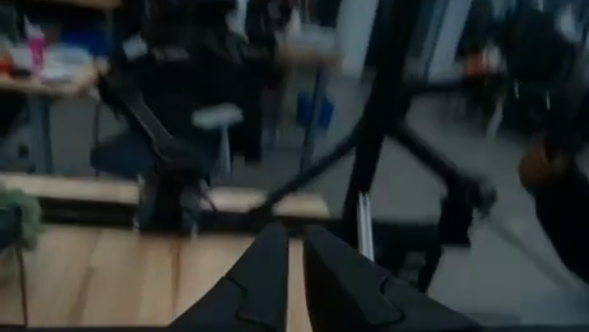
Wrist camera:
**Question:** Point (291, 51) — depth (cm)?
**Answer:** 245.9 centimeters

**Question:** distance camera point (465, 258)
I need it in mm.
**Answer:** 2615 millimeters

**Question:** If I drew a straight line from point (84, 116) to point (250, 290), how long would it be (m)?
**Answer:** 3.707 meters

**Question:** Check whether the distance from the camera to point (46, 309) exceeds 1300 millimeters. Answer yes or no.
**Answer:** no

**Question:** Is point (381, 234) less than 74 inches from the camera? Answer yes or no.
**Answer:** yes

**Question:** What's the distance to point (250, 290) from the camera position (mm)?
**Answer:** 68 millimeters

